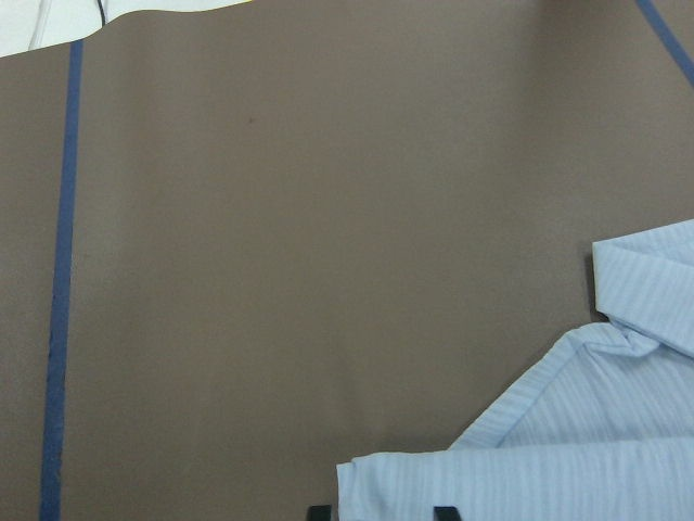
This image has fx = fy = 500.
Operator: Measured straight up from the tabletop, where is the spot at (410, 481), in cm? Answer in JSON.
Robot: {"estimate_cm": 2.1}
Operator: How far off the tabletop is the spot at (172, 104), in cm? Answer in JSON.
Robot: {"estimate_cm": 0.0}
